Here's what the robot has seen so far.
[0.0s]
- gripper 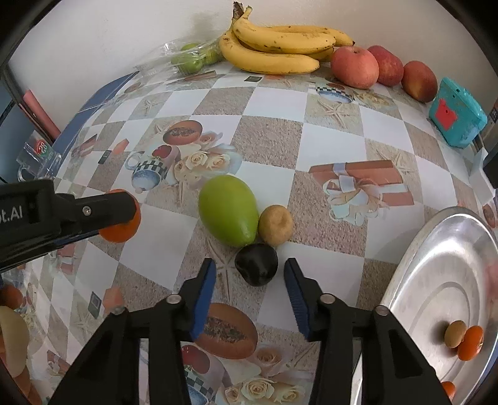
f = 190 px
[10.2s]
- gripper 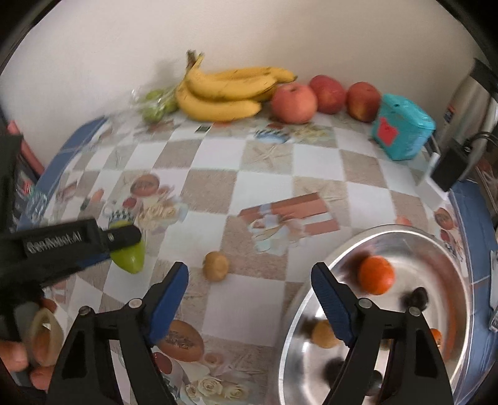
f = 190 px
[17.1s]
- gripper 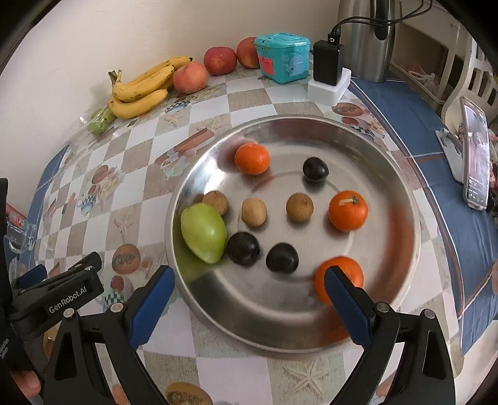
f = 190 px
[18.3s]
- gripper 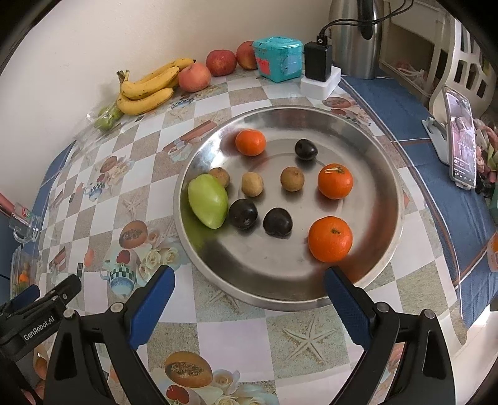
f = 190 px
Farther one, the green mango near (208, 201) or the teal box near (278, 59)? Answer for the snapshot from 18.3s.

Farther: the teal box

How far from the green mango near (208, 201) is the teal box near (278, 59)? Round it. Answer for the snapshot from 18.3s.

My estimate is 30 cm.

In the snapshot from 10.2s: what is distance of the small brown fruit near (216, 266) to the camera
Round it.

16 cm or so.

